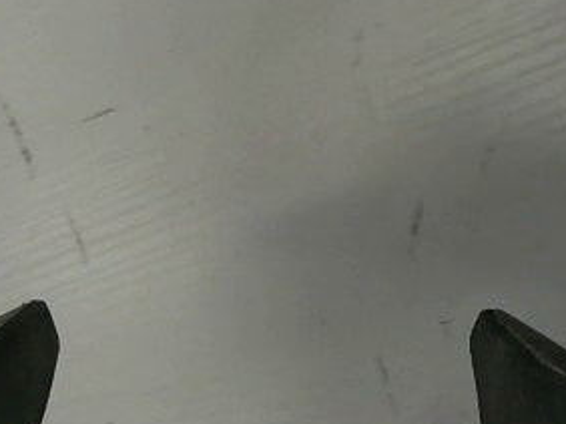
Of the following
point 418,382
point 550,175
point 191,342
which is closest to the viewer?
point 550,175

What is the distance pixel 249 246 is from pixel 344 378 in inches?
1.74

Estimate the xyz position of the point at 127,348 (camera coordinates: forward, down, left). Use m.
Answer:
(0.240, 0.042, 0.048)

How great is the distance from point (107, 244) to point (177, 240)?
0.025 m

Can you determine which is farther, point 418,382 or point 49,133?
point 49,133

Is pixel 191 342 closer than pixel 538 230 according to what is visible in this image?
No

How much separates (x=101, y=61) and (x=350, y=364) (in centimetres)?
10.9

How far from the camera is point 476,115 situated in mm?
183

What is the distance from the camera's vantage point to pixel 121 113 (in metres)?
0.224

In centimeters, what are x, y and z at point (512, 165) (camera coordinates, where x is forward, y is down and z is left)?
(18.2, -1.1, -5.3)

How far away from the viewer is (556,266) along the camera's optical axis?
0.182 meters

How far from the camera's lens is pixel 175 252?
22.6 cm

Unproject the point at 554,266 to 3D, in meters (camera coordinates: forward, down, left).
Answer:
(0.182, 0.013, -0.064)

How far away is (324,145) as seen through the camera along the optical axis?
0.658 ft

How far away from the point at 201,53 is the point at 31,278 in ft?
0.313

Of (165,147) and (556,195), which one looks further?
(165,147)

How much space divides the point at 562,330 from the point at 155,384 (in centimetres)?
12.1

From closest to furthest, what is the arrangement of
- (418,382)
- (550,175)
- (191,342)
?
(550,175)
(418,382)
(191,342)

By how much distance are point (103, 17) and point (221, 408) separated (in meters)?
0.117

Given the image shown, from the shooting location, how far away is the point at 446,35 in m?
0.183

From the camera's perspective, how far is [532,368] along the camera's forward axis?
0.115m

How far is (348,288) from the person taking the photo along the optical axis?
0.205m

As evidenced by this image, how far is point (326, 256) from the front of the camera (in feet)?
0.676
